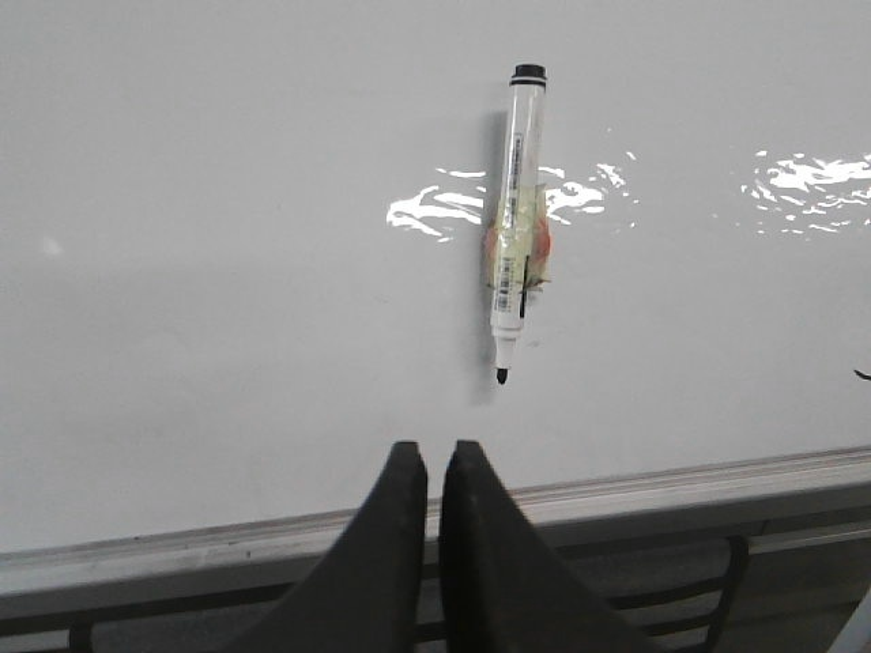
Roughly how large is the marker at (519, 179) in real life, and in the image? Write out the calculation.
Real size: about 13.4 cm
Edges: (499, 381), (531, 64)
Size in pixels = sqrt((531 - 499)^2 + (381 - 64)^2) = 319 px
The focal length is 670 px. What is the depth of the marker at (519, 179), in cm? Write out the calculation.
Depth = focal length * real size / size in pixels = 670 * 13.4 / 319 = 28.1 cm
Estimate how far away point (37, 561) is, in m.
0.292
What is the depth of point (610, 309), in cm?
31.6
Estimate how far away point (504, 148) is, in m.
0.284
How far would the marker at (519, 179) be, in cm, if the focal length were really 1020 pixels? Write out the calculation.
Depth = focal length * real size / size in pixels = 1020 * 13.4 / 319 = 42.8 cm
